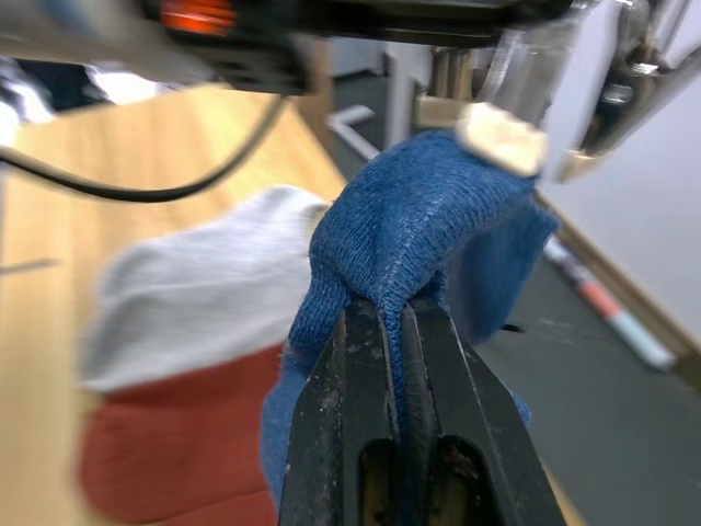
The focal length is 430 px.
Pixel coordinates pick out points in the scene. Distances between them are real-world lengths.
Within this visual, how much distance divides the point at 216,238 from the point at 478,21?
0.302m

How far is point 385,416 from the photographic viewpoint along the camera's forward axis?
0.200 ft

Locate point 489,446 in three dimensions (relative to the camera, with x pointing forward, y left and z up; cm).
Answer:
(5.8, -1.9, -2.5)

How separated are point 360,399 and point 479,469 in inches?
0.73

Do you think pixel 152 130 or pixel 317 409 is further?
pixel 152 130

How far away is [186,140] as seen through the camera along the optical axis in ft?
1.581

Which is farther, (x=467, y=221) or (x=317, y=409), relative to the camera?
(x=467, y=221)

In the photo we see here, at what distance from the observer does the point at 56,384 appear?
0.956ft

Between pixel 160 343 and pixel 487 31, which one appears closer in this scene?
pixel 487 31

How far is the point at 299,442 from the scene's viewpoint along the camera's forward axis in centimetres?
6.0

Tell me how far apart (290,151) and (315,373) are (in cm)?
41.3

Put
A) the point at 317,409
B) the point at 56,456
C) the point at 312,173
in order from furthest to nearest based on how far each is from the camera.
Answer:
1. the point at 312,173
2. the point at 56,456
3. the point at 317,409

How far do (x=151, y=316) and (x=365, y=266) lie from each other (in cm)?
26.1

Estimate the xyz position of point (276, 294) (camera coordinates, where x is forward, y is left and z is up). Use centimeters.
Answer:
(33.1, 5.7, -2.6)

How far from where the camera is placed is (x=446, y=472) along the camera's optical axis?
61mm

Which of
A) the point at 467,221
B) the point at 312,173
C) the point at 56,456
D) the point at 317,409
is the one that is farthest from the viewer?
the point at 312,173

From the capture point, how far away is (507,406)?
0.208 ft

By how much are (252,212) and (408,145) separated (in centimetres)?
29.5

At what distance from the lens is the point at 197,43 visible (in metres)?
0.111

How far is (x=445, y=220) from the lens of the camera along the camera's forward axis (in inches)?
3.70

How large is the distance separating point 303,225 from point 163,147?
0.216m

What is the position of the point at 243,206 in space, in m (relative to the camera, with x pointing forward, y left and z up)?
(0.397, 0.099, 0.050)

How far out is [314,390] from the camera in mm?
68
